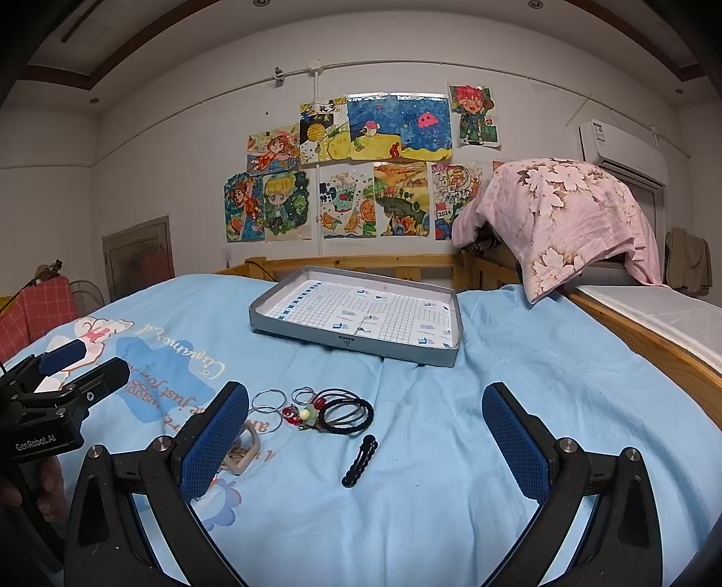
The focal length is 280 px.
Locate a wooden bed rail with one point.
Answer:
(361, 264)

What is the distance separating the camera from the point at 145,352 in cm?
32.8

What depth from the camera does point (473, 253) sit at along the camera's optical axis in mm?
1061

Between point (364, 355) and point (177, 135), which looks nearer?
point (364, 355)

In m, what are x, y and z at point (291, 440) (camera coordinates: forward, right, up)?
(0.248, -0.072, -0.137)

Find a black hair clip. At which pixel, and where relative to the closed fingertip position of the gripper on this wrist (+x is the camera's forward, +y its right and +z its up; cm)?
(359, 460), offset (9.2, -0.4, -10.3)

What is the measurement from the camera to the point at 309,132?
3.863ft

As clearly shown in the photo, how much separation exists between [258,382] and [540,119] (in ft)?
5.541

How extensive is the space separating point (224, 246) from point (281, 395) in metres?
1.325

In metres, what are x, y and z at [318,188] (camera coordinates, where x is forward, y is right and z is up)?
(1.258, -0.216, 0.561)

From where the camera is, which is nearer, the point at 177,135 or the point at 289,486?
the point at 289,486

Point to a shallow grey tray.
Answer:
(352,347)

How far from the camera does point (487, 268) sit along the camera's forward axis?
39.93 inches

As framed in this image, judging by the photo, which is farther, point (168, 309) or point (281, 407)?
point (168, 309)

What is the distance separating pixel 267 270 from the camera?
1332 millimetres

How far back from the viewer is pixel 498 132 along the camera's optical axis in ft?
3.530

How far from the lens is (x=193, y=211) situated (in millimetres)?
1347

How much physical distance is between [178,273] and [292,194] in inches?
35.86

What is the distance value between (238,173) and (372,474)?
4.984 feet

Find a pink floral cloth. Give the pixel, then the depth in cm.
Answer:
(563, 216), 46.0 cm

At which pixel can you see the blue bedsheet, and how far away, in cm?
(459, 421), 25.0 cm

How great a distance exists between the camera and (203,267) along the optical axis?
143.7 cm
